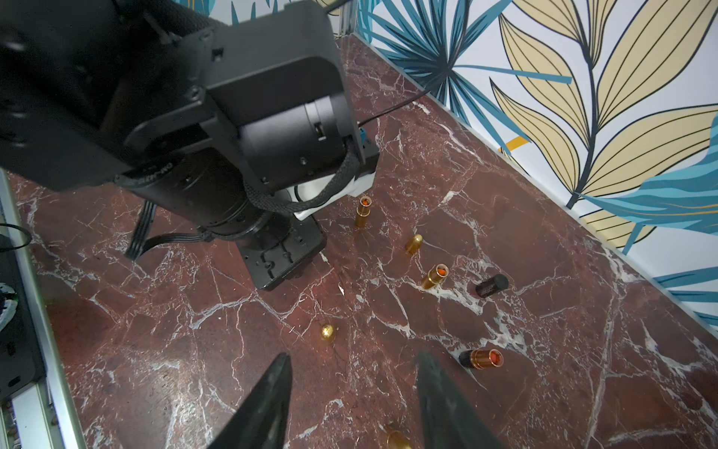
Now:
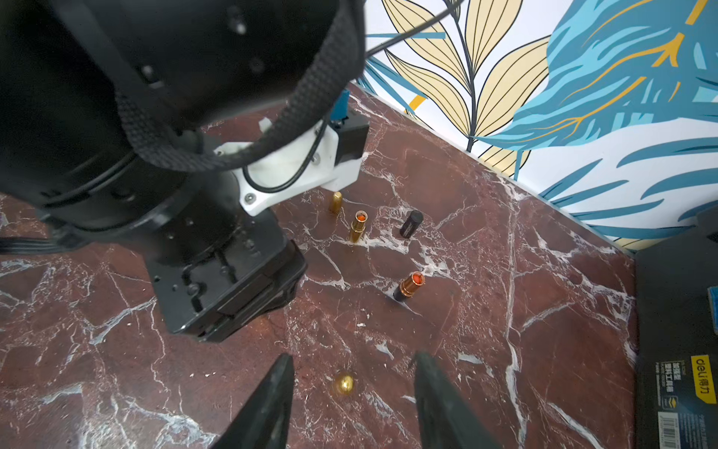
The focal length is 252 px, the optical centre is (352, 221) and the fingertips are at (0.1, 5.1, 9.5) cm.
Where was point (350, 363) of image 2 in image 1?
[404, 419]
